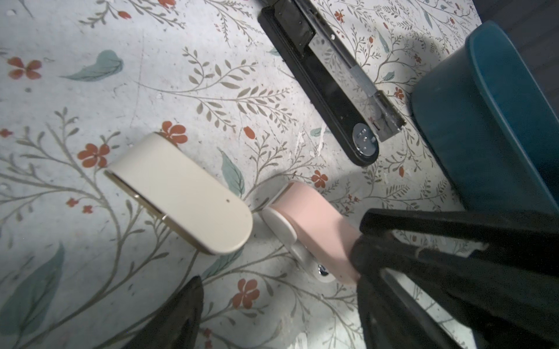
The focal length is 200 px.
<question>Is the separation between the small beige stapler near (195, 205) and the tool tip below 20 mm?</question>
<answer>no</answer>
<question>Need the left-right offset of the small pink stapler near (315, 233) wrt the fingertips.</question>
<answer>right by 19 mm</answer>
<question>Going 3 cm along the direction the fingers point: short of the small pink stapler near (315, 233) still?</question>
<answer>no</answer>
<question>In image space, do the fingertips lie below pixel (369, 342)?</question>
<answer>no</answer>
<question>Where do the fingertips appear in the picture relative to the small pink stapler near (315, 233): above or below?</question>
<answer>below</answer>
